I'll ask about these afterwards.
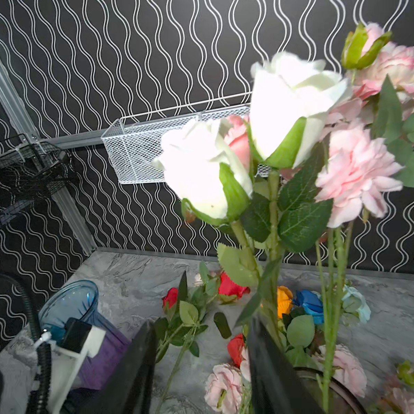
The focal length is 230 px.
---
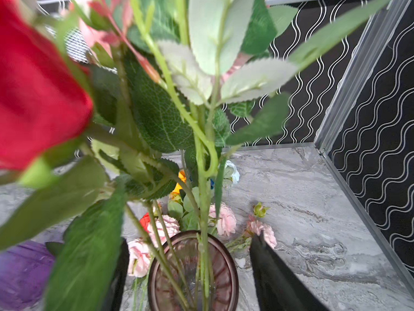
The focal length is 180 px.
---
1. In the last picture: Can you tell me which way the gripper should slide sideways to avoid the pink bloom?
Right.
